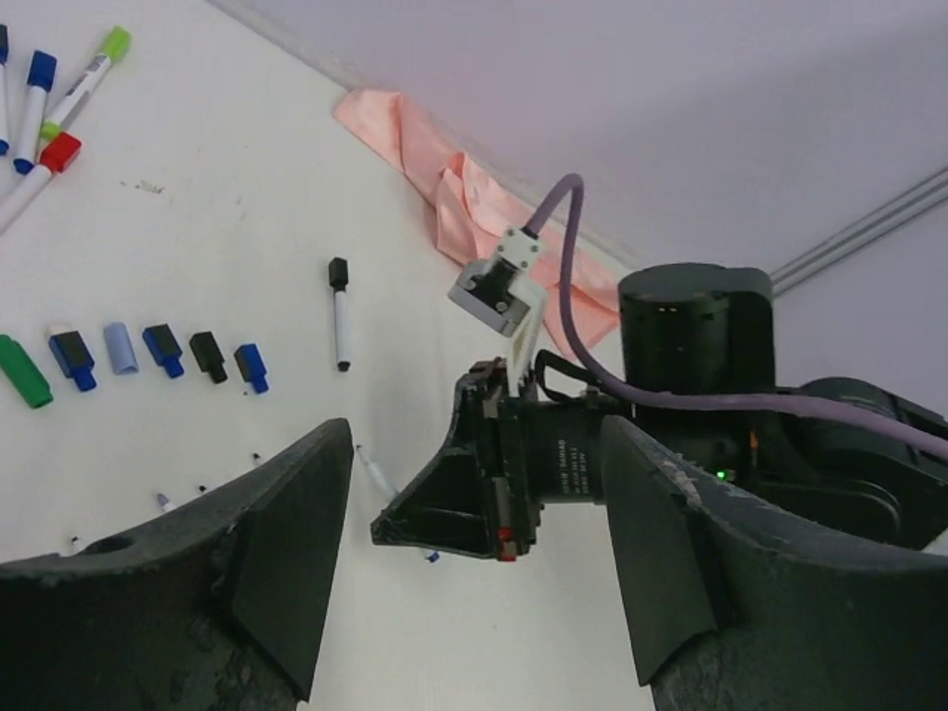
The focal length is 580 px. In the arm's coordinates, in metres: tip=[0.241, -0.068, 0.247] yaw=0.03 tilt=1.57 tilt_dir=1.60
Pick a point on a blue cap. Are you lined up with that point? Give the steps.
Blue cap: at (123, 359)
Spot straight below the gripper: (178, 624)
Error right in the image ≈ -0.074 m
Error up in the image ≈ 0.128 m
Image right, in the arm's axes = (cos(yaw), sin(yaw)) = (cos(0.03), sin(0.03)) = (1.000, 0.030)
Image up, in the arm's axes = (-sin(yaw), cos(yaw)) = (-0.030, 1.000)
Move = error right × image right + error up × image up = -0.074 × (1.000, 0.030) + 0.128 × (-0.030, 1.000) = (-0.078, 0.126) m
Goal = tip + move = (0.241, -0.068) + (-0.078, 0.126) = (0.163, 0.058) m
Distance to move = √((-0.078)² + 0.126²) = 0.148 m
Lined up (within 0.02 m)? 0.148 ≥ 0.02, so no
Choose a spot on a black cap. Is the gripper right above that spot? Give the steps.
Black cap: at (336, 267)
Spot straight below the gripper: (178, 624)
Error right in the image ≈ 0.035 m
Error up in the image ≈ 0.278 m
Image right, in the arm's axes = (cos(yaw), sin(yaw)) = (cos(0.03), sin(0.03)) = (1.000, 0.030)
Image up, in the arm's axes = (-sin(yaw), cos(yaw)) = (-0.030, 1.000)
Move = error right × image right + error up × image up = 0.035 × (1.000, 0.030) + 0.278 × (-0.030, 1.000) = (0.027, 0.279) m
Goal = tip + move = (0.241, -0.068) + (0.027, 0.279) = (0.268, 0.211) m
Distance to move = √(0.027² + 0.279²) = 0.280 m
Lined up (within 0.02 m)? 0.280 ≥ 0.02, so no
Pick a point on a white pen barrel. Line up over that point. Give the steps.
White pen barrel: at (27, 139)
Spot straight below the gripper: (178, 624)
Error right in the image ≈ -0.175 m
Error up in the image ≈ 0.251 m
Image right, in the arm's axes = (cos(yaw), sin(yaw)) = (cos(0.03), sin(0.03)) = (1.000, 0.030)
Image up, in the arm's axes = (-sin(yaw), cos(yaw)) = (-0.030, 1.000)
Move = error right × image right + error up × image up = -0.175 × (1.000, 0.030) + 0.251 × (-0.030, 1.000) = (-0.183, 0.246) m
Goal = tip + move = (0.241, -0.068) + (-0.183, 0.246) = (0.058, 0.178) m
Distance to move = √((-0.183)² + 0.246²) = 0.307 m
Lined up before moving (within 0.02 m)? 0.307 ≥ 0.02, so no
